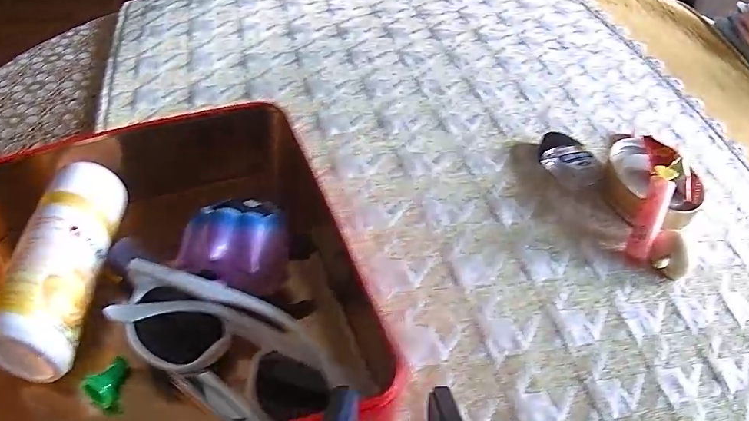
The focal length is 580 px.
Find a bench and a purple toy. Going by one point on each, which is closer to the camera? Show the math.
Bench: at (475, 97), depth ~ 42.5 cm
Purple toy: at (237, 243), depth ~ 23.7 cm
Depths: 23.7 < 42.5
Answer: purple toy
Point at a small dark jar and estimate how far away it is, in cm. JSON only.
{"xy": [568, 155], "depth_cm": 36.8}
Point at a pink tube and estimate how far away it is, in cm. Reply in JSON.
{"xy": [648, 220], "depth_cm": 32.2}
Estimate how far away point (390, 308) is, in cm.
29.0
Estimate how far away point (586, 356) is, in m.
0.283
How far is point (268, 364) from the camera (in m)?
0.231
